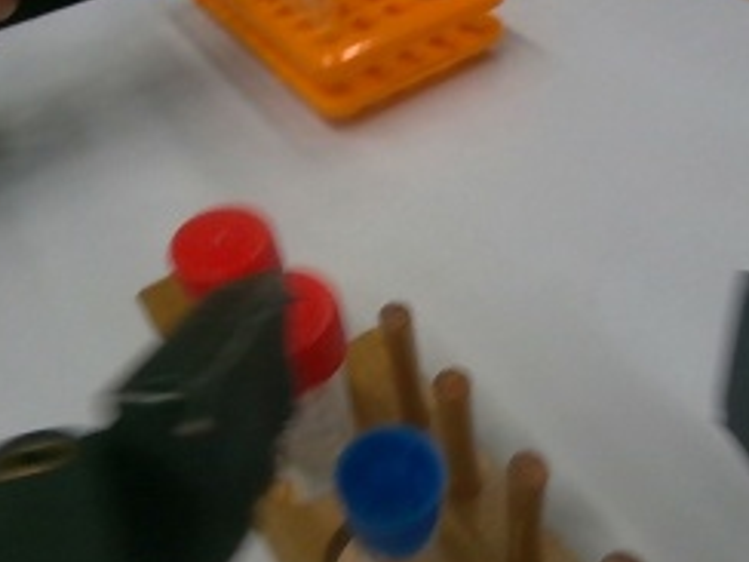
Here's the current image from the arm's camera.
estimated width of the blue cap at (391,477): 15 millimetres.
